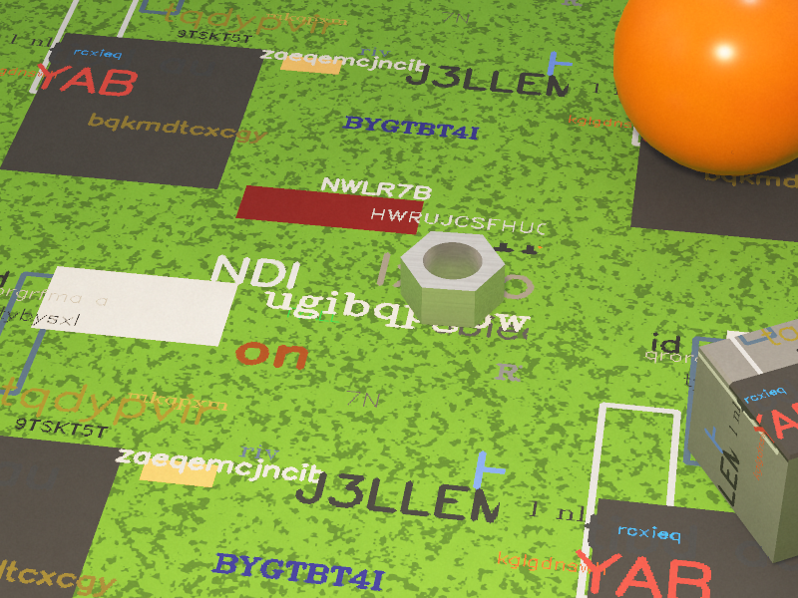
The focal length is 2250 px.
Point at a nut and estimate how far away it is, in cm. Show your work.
Location: (452, 279)
Endpoints: (400, 276), (503, 282)
Apparent size = sqrt((503 - 400)^2 + (282 - 276)^2) = 103 px
Actual size: about 2.9 cm
Depth = focal length * actual size / apparent size = 2250 * 2.9 / 103 = 63.3 cm
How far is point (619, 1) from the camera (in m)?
0.765
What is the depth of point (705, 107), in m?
0.649
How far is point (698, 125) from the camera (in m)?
0.653
